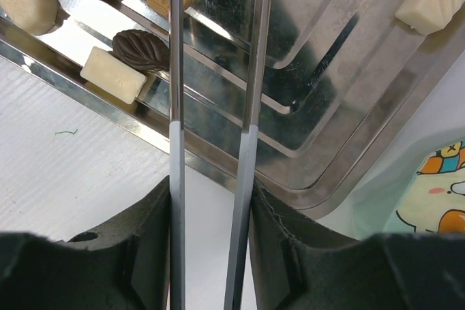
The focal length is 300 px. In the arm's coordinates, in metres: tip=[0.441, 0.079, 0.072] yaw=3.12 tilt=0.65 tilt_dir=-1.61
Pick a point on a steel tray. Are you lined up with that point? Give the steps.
Steel tray: at (354, 69)
Going straight down, the gripper lands at: (210, 152)
Error right in the image ≈ 0.095 m
Error up in the image ≈ 0.056 m
Image right, in the arm's axes = (cos(yaw), sin(yaw)) = (cos(3.12), sin(3.12)) = (-1.000, 0.022)
Image up, in the arm's axes = (-sin(yaw), cos(yaw)) = (-0.022, -1.000)
Move = error right × image right + error up × image up = 0.095 × (-1.000, 0.022) + 0.056 × (-0.022, -1.000) = (-0.096, -0.054) m
Goal = tip + move = (0.441, 0.079) + (-0.096, -0.054) = (0.345, 0.025) m
Distance to move = √((-0.096)² + (-0.054)²) = 0.110 m
Lined up (within 0.02 m)? 0.110 ≥ 0.02, so no
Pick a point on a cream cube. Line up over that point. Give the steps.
Cream cube: at (106, 71)
Going straight down, the gripper lands at: (210, 152)
Error right in the image ≈ -0.064 m
Error up in the image ≈ 0.054 m
Image right, in the arm's axes = (cos(yaw), sin(yaw)) = (cos(3.12), sin(3.12)) = (-1.000, 0.022)
Image up, in the arm's axes = (-sin(yaw), cos(yaw)) = (-0.022, -1.000)
Move = error right × image right + error up × image up = -0.064 × (-1.000, 0.022) + 0.054 × (-0.022, -1.000) = (0.063, -0.055) m
Goal = tip + move = (0.441, 0.079) + (0.063, -0.055) = (0.504, 0.024) m
Distance to move = √(0.063² + (-0.055)²) = 0.084 m
Lined up already (within 0.02 m)? 0.084 ≥ 0.02, so no
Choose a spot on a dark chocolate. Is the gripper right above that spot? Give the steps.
Dark chocolate: at (140, 49)
Going straight down, the gripper lands at: (210, 152)
Error right in the image ≈ -0.042 m
Error up in the image ≈ 0.067 m
Image right, in the arm's axes = (cos(yaw), sin(yaw)) = (cos(3.12), sin(3.12)) = (-1.000, 0.022)
Image up, in the arm's axes = (-sin(yaw), cos(yaw)) = (-0.022, -1.000)
Move = error right × image right + error up × image up = -0.042 × (-1.000, 0.022) + 0.067 × (-0.022, -1.000) = (0.041, -0.068) m
Goal = tip + move = (0.441, 0.079) + (0.041, -0.068) = (0.482, 0.011) m
Distance to move = √(0.041² + (-0.068)²) = 0.079 m
Lined up (within 0.02 m)? 0.079 ≥ 0.02, so no
